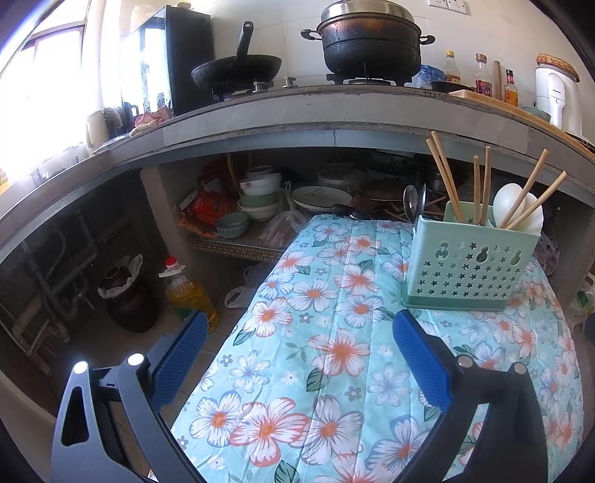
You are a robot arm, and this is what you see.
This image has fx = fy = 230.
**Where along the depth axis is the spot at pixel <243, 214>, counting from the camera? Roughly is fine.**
73 centimeters

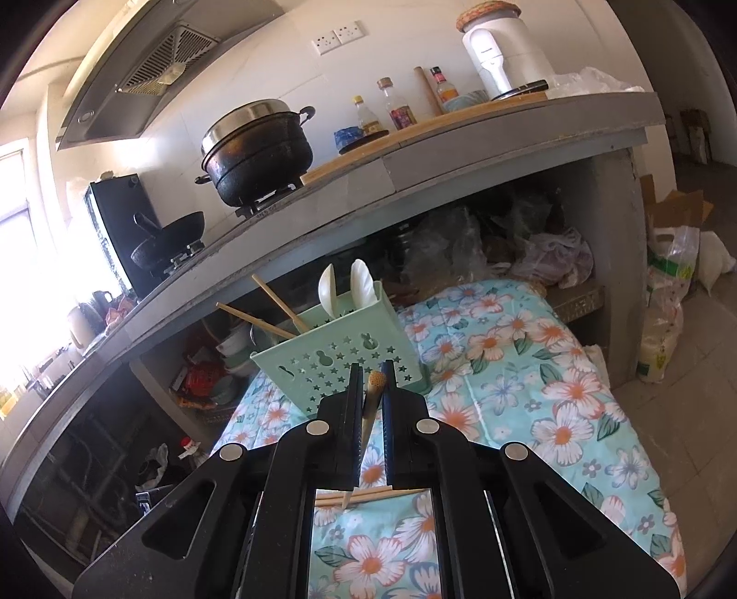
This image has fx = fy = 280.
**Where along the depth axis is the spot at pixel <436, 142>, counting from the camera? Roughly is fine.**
33 centimeters

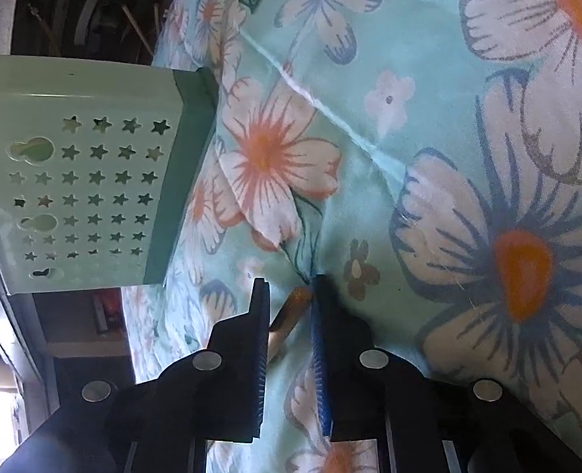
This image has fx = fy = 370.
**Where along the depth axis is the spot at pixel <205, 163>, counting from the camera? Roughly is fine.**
17 centimeters

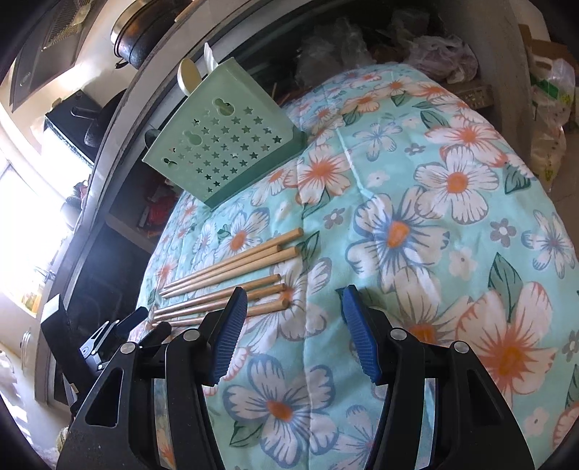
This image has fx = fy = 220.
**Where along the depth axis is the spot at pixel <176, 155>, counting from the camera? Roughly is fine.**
24 centimeters

